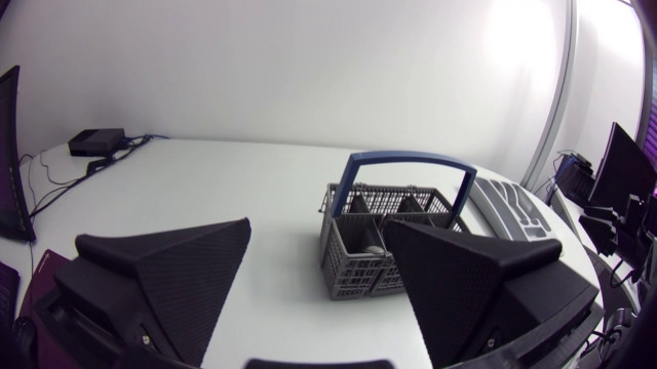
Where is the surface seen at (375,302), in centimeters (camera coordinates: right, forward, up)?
(8.8, 31.1, -21.2)

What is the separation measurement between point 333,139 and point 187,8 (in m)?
0.65

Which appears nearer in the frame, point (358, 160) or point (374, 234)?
point (358, 160)

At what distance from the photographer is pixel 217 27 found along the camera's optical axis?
0.54 meters

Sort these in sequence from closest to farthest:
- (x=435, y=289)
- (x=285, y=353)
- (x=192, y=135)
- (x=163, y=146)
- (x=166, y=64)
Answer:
(x=435, y=289), (x=285, y=353), (x=166, y=64), (x=163, y=146), (x=192, y=135)

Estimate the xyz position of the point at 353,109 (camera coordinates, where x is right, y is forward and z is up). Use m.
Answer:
(0.114, 0.738, 0.189)

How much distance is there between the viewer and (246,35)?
1.872 feet

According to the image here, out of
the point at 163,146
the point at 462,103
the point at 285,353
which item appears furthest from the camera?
the point at 462,103

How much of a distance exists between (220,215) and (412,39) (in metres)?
0.74

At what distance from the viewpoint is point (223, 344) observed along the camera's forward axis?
0.22 metres

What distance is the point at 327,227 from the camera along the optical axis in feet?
1.05

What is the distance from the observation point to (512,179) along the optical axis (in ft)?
3.44

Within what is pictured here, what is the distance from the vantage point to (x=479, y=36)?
0.62m

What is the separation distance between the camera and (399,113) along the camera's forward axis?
76.4 centimetres

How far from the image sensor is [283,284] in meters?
0.33

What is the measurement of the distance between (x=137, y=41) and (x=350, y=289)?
883 mm

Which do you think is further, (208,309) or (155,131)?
(155,131)

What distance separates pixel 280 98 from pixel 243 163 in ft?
0.76

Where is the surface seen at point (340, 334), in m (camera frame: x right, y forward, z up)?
(0.030, 0.260, -0.232)

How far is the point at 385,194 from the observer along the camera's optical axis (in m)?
0.40

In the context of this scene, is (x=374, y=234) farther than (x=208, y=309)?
Yes

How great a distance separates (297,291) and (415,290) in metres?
0.29

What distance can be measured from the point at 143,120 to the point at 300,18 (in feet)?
2.06
